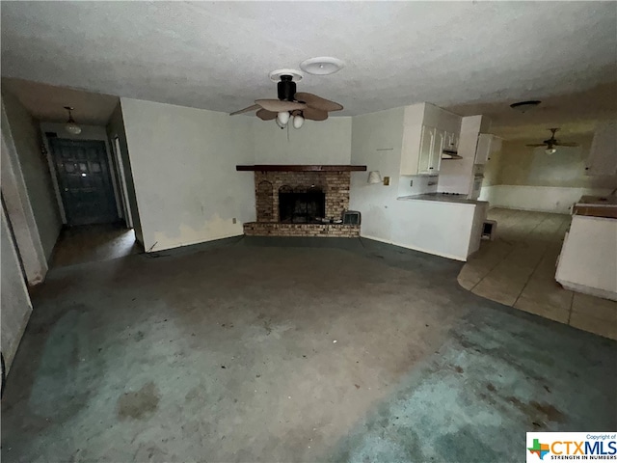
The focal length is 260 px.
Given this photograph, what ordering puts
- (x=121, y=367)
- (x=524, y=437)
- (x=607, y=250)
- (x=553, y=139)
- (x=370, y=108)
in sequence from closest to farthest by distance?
(x=524, y=437)
(x=121, y=367)
(x=607, y=250)
(x=370, y=108)
(x=553, y=139)

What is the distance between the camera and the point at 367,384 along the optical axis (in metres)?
1.72

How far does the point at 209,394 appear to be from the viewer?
1.64 m

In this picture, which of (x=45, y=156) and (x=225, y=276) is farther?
(x=45, y=156)

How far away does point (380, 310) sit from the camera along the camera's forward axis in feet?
8.48

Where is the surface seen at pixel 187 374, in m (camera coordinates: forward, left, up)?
(1.80, 0.84, -0.99)

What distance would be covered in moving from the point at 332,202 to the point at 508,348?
388 centimetres

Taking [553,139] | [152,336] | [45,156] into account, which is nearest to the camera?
[152,336]

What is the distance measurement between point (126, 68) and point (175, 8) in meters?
1.46

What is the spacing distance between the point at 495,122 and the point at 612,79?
9.01 ft

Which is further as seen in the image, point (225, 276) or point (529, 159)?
point (529, 159)

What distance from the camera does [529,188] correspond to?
810 cm

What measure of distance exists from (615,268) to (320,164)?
430 cm

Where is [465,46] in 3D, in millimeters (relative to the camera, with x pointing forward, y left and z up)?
(2102, -1262, 1487)

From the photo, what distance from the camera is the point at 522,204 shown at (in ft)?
27.3

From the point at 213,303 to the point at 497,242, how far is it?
16.1ft

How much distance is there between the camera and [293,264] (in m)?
3.80

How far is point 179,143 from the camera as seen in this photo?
4.33m

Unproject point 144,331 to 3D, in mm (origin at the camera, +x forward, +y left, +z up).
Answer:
(2260, 1424, -864)

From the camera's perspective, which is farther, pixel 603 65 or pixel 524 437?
pixel 603 65

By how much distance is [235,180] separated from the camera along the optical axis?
16.9 ft

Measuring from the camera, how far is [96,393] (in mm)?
1656

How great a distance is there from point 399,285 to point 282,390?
6.31 feet
